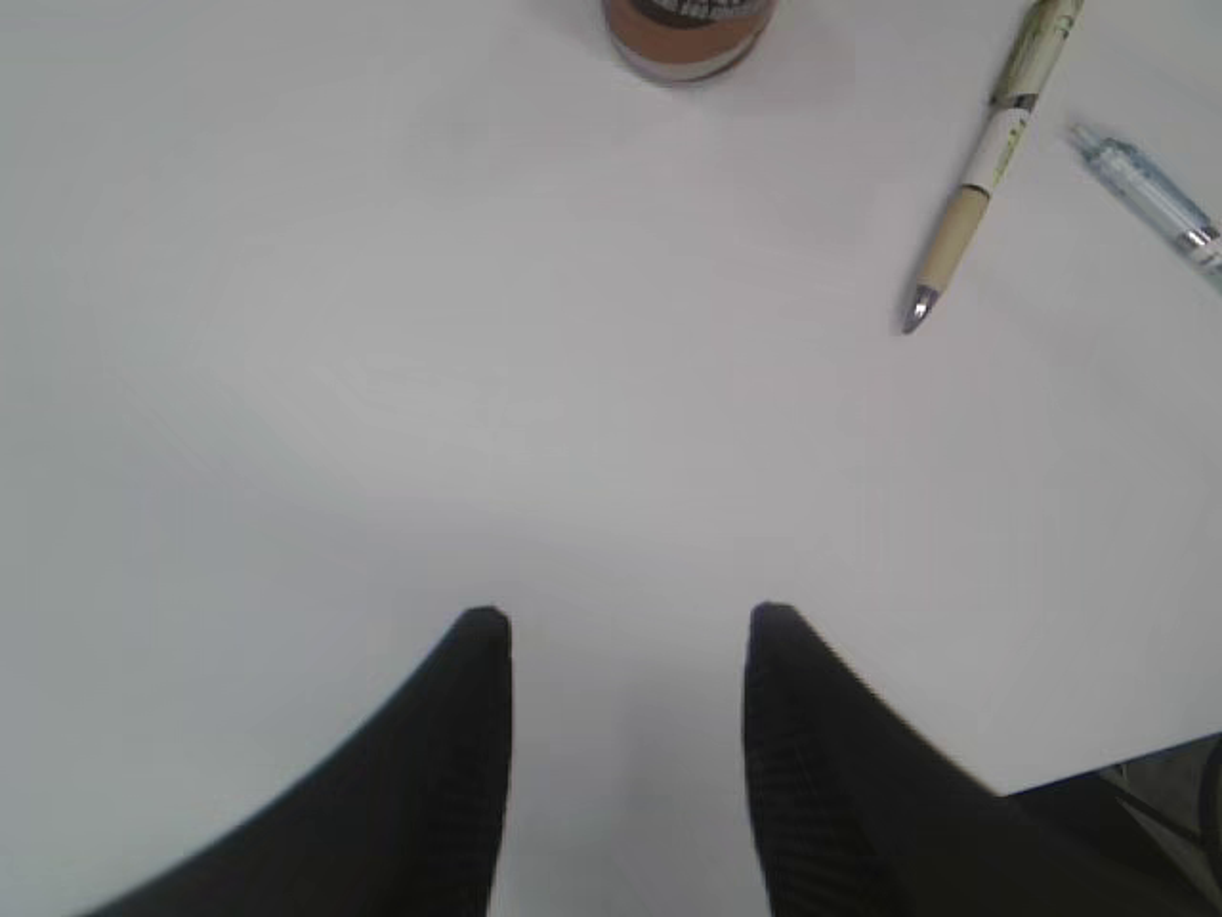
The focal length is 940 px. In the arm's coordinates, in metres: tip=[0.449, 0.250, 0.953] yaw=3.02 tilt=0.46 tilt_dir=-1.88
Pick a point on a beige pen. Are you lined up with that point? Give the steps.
Beige pen: pixel (1016, 75)
Spot straight below the gripper: (566, 570)
Gap right in the image ≈ 0.156 m
Gap up in the image ≈ 0.174 m
Image right, in the arm's axes = (cos(yaw), sin(yaw)) = (cos(3.02), sin(3.02)) = (-0.993, 0.121)
Image up, in the arm's axes = (-sin(yaw), cos(yaw)) = (-0.121, -0.993)
Move = gap right × image right + gap up × image up = 0.156 × (-0.993, 0.121) + 0.174 × (-0.121, -0.993) = (-0.176, -0.154) m
Goal = tip + move = (0.449, 0.250) + (-0.176, -0.154) = (0.273, 0.096) m
Distance to move = √((-0.176)² + (-0.154)²) = 0.234 m
Lined up (within 0.02 m)? 0.234 ≥ 0.02, so no
